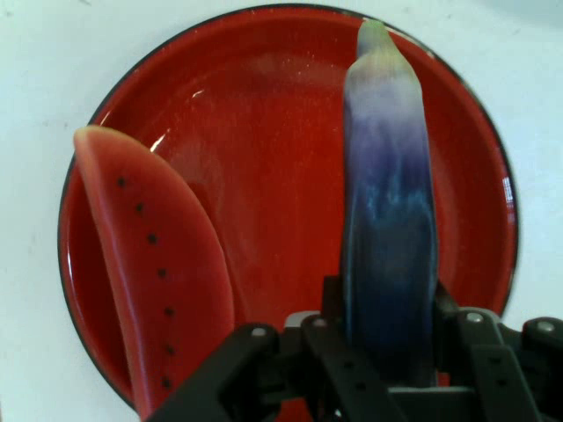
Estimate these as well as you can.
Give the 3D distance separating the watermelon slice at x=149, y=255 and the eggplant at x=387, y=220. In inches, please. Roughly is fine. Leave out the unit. 5
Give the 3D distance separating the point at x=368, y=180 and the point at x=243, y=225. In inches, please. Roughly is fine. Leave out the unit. 7
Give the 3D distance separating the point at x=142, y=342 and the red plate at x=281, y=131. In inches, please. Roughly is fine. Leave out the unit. 6
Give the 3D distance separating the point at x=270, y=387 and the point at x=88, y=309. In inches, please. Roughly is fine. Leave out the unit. 7
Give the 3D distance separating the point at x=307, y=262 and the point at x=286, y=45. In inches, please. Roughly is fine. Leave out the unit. 5
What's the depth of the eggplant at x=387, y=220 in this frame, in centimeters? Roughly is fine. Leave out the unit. 14
